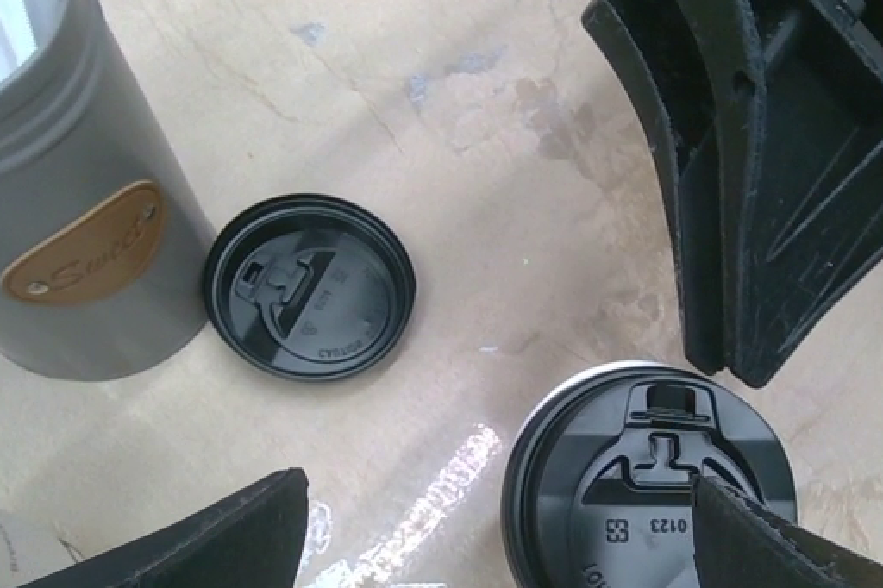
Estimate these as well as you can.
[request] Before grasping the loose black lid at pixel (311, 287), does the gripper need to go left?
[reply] yes
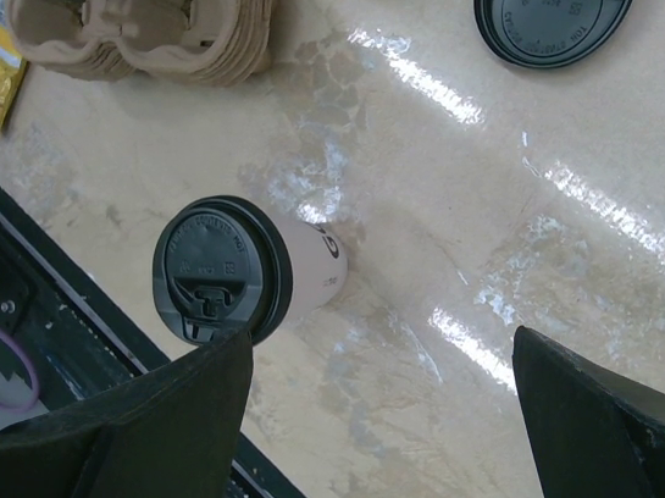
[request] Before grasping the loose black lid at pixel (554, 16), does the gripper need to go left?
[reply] no
